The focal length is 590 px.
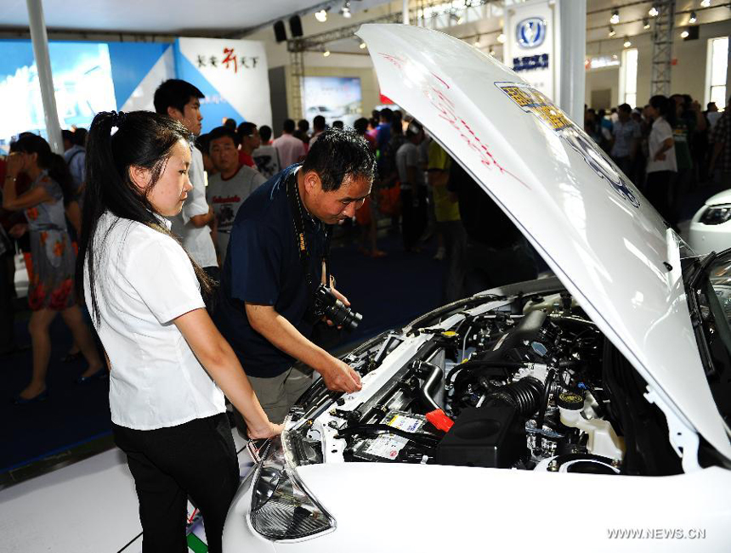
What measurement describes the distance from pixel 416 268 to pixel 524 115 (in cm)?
579

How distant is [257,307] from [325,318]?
1.46 feet

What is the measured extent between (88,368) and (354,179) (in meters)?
3.63

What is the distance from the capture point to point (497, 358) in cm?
222

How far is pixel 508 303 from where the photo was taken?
2.95m

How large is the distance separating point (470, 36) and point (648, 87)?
657 cm

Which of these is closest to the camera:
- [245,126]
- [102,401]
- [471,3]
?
[102,401]

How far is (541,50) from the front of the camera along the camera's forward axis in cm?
568

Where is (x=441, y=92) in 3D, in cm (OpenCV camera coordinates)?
(21, -52, 166)

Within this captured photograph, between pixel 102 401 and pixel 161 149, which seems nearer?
pixel 161 149

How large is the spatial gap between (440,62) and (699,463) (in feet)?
4.17

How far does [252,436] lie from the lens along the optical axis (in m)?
1.85

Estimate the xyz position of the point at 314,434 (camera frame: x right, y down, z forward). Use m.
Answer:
(-0.17, 0.51, 1.91)

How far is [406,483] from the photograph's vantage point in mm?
1514

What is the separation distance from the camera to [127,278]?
5.19 feet

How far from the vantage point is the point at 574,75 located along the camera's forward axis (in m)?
4.92

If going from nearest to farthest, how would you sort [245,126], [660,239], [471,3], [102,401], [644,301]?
[644,301]
[660,239]
[102,401]
[245,126]
[471,3]

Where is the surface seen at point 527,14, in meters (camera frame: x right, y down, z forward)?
(1.55, -2.51, 5.71)

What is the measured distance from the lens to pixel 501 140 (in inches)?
63.8

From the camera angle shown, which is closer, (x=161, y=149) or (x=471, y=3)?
(x=161, y=149)

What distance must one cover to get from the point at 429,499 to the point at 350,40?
19.8 metres

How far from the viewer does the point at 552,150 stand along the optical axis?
1.78 metres

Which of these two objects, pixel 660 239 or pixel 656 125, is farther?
pixel 656 125
